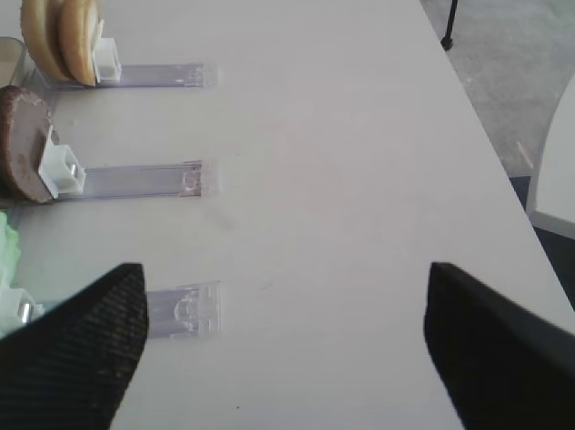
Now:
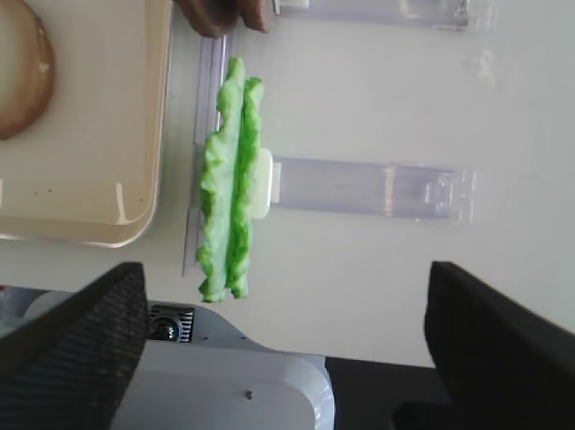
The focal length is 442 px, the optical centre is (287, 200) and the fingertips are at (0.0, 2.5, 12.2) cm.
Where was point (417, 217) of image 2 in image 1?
[172, 334]
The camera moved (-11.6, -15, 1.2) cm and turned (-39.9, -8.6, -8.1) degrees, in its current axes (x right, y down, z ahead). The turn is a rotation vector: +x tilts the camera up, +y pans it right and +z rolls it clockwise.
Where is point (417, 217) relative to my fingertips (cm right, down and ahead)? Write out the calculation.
Match in image 1: (172, 334)
Lens distortion: small
Without the rotation = (172, 334) rotated by (39.9, 8.6, 8.1) degrees = (244, -1)
Disparity in y = -1 - 217 = -218 px
Pixels from centre = -1 - 200 = -201 px
Depth = (focal length × move down - pixels from centre × move ahead) / disparity = (442 × (-15) - (-201) × 1.2) / (-218) = (-6630 - (-241.2)) / (-218) = -6388.8 / (-218) = 29.3 cm
Right of the camera = (x - centre x) × depth / focal length = (417 - 287) × 29.3 / 442 = 8.6 cm
Down from the camera = (y - centre y) × depth / focal length = (217 - 200) × 29.3 / 442 = 1.1 cm
From the fingertips = (right, down, depth) - fingertips = (8.6, 1.1, 29.3) - (0.0, 2.5, 12.2) = (8.6, -1.4, 17.1) cm
Between the fingers? no
